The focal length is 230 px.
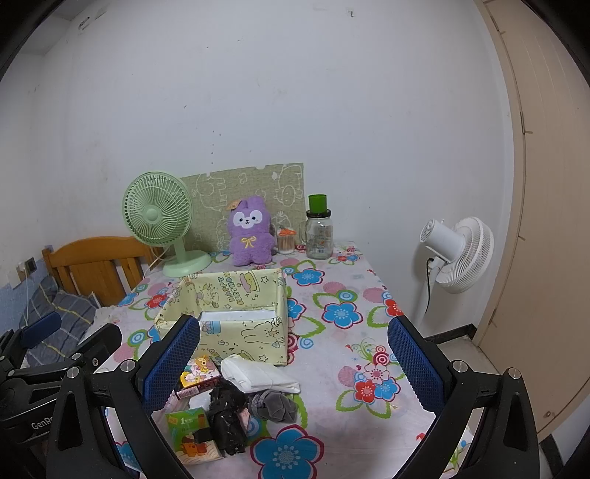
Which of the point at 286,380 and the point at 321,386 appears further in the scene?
the point at 321,386

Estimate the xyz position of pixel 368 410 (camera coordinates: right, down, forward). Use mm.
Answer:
(99, 207, 232)

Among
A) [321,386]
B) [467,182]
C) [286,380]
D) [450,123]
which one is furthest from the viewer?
[467,182]

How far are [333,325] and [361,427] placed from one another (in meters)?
0.209

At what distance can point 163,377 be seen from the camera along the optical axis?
67 millimetres

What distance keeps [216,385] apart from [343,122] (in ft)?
2.537

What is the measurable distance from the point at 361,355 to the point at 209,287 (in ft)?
1.009

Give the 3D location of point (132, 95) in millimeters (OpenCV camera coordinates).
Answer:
(-608, -597, 540)

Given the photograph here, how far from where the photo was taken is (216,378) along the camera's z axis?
0.262m

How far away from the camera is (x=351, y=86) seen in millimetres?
598

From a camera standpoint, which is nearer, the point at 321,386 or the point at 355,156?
the point at 321,386

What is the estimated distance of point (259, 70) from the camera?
566 millimetres

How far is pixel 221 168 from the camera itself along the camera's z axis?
2.278ft

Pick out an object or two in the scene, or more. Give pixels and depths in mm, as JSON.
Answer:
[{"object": "yellow cartoon-print box", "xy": [240, 332], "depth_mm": 285}, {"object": "grey rolled sock", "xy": [275, 405], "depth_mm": 212}, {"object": "crumpled black bag", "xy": [227, 415], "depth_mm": 204}, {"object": "white standing fan", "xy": [457, 254], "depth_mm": 623}, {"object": "green desk fan", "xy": [162, 225], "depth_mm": 533}, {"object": "green lid", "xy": [318, 203], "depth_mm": 618}]

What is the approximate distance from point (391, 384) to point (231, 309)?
12.88 inches

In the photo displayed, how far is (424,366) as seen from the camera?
0.225 ft

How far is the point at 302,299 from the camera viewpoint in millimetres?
491

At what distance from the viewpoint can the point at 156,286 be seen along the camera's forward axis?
0.577 metres
